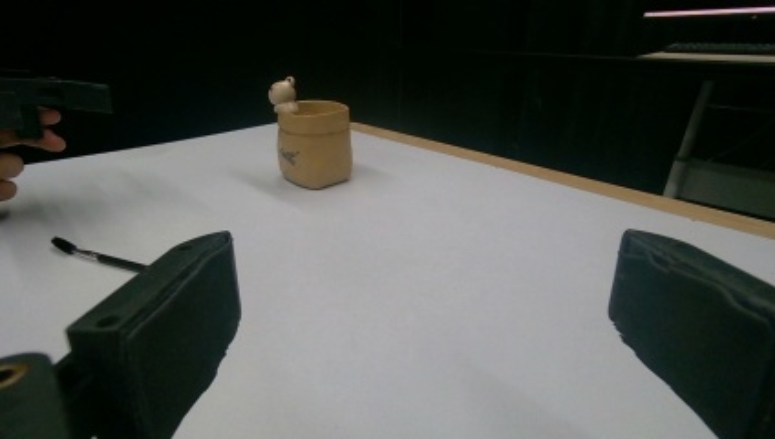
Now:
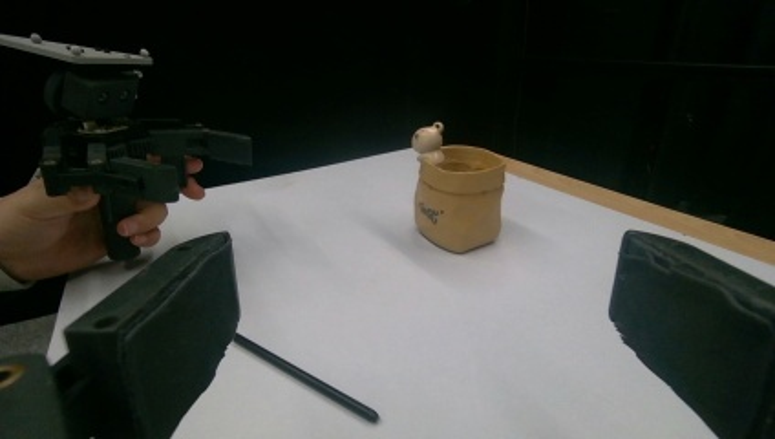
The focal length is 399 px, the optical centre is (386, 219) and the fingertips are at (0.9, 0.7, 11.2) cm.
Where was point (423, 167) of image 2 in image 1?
[280, 116]
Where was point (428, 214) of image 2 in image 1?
[288, 158]
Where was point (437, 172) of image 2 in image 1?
[290, 118]
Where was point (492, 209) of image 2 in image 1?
[341, 148]
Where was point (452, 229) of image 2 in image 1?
[307, 167]
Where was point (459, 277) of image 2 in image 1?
[316, 205]
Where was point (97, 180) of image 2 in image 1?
out of view
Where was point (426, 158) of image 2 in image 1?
[282, 107]
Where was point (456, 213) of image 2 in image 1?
[309, 152]
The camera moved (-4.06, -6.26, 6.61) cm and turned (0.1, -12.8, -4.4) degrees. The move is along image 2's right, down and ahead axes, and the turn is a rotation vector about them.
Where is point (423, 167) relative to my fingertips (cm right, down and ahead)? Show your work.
Match in image 1: (280, 116)
Lens distortion: small
Corrected for the turn = (280, 116) rotated by (-0.1, 12.8, 4.4) degrees = (379, 116)
Shift in y = 116 - 167 = -51 px
Pixels from centre = 116 - 219 = -103 px
Depth = (focal length * move down - pixels from centre * move ahead) / shift = (399 * (-6.26) - (-103) * 6.61) / (-51) = (-2497.74 - (-680.83)) / (-51) = -1816.91 / (-51) = 35.6 cm
Right of the camera = (x - centre x) * depth / focal length = (423 - 386) * 35.6 / 399 = 3.3 cm
Down from the camera = (y - centre y) * depth / focal length = (167 - 219) * 35.6 / 399 = -4.6 cm
Offset = (right, down, depth) - fingertips = (3.3, -4.6, 35.6) - (0.9, 0.7, 11.2) = (2.4, -5.3, 24.4) cm
Between the fingers? no
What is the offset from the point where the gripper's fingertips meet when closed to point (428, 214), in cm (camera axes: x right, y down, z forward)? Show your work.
Match in image 1: (288, 158)
Lens distortion: small
Corrected for the turn = (288, 158) rotated by (-0.1, 12.8, 4.4) degrees = (384, 157)
Shift in y = 157 - 214 = -57 px
Pixels from centre = 157 - 219 = -62 px
Depth = (focal length * move down - pixels from centre * move ahead) / shift = (399 * (-6.26) - (-62) * 6.61) / (-57) = (-2497.74 - (-409.82)) / (-57) = -2087.92 / (-57) = 36.6 cm
Right of the camera = (x - centre x) * depth / focal length = (428 - 386) * 36.6 / 399 = 3.9 cm
Down from the camera = (y - centre y) * depth / focal length = (214 - 219) * 36.6 / 399 = -0.5 cm
Offset = (right, down, depth) - fingertips = (3.9, -0.5, 36.6) - (0.9, 0.7, 11.2) = (3.0, -1.2, 25.4) cm
Between the fingers? no
